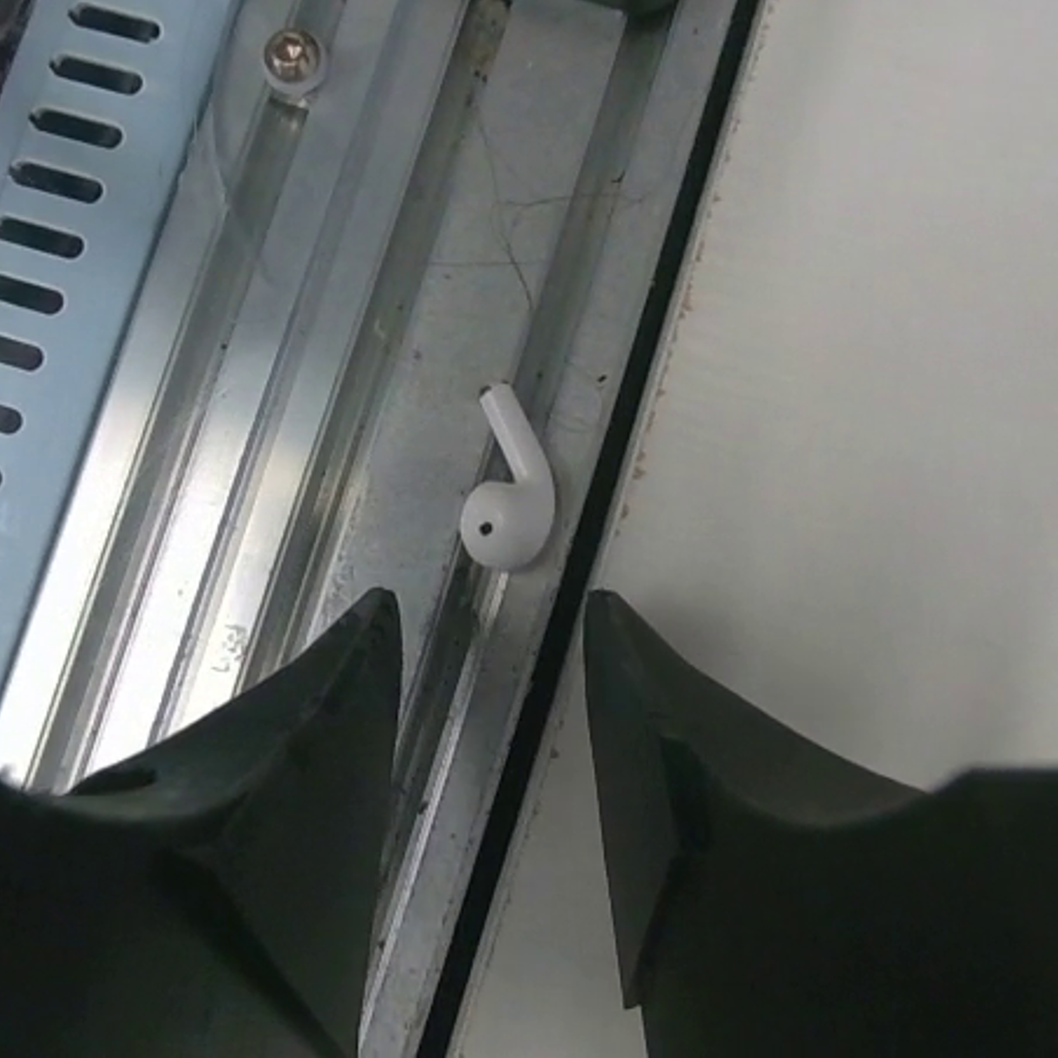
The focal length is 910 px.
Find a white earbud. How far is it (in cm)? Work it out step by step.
Position in the image: (506, 513)
Edge pixels: (499, 567), (524, 414)
Size in pixels = √((524 - 499)² + (567 - 414)²) = 155 px
Actual size ≈ 2.7 cm
Distance from the camera = focal length · actual size / size in pixels = 910 · 2.7 / 155 = 15.9 cm
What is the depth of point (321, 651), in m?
0.11
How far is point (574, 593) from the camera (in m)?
0.16
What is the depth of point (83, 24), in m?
0.17
